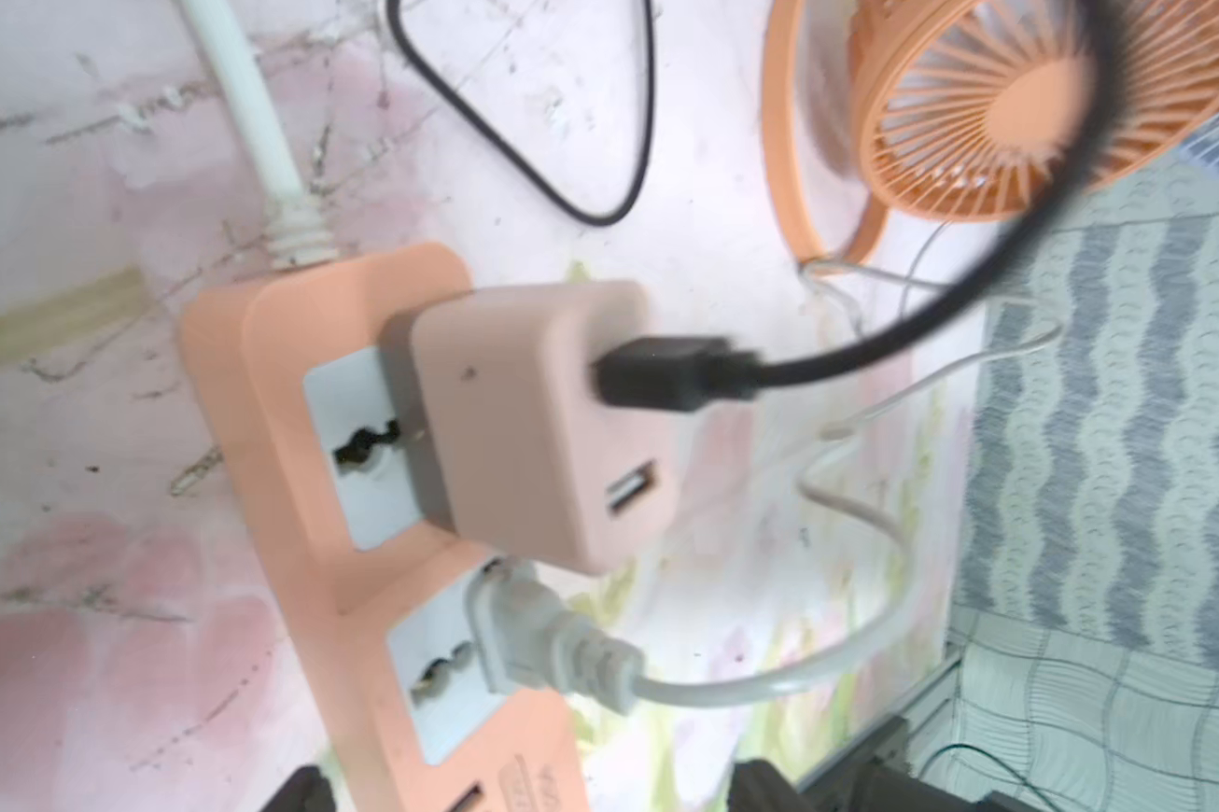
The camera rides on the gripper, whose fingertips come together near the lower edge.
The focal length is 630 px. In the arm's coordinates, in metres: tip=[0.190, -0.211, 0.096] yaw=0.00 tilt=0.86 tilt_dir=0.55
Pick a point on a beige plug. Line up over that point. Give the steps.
Beige plug: at (553, 478)
Going straight down, the gripper lands at: (382, 705)
Error right in the image ≈ 0.003 m
Error up in the image ≈ 0.046 m
Image right, in the arm's axes = (cos(yaw), sin(yaw)) = (cos(0.00), sin(0.00)) = (1.000, 0.000)
Image up, in the arm's axes = (-sin(yaw), cos(yaw)) = (0.000, 1.000)
Move = error right × image right + error up × image up = 0.003 × (1.000, 0.000) + 0.046 × (0.000, 1.000) = (0.003, 0.046) m
Goal = tip + move = (0.190, -0.211) + (0.003, 0.046) = (0.193, -0.165) m
Distance to move = √(0.003² + 0.046²) = 0.046 m
Lined up to begin with (within 0.02 m)? 0.046 ≥ 0.02, so no
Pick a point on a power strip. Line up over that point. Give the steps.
Power strip: at (460, 763)
Going straight down, the gripper lands at: (382, 705)
Error right in the image ≈ 0.020 m
Error up in the image ≈ -0.019 m
Image right, in the arm's axes = (cos(yaw), sin(yaw)) = (cos(0.00), sin(0.00)) = (1.000, 0.000)
Image up, in the arm's axes = (-sin(yaw), cos(yaw)) = (0.000, 1.000)
Move = error right × image right + error up × image up = 0.020 × (1.000, 0.000) + (-0.019) × (0.000, 1.000) = (0.020, -0.019) m
Goal = tip + move = (0.190, -0.211) + (0.020, -0.019) = (0.210, -0.230) m
Distance to move = √(0.020² + (-0.019)²) = 0.028 m
Lined up to begin with (within 0.02 m)? 0.028 ≥ 0.02, so no
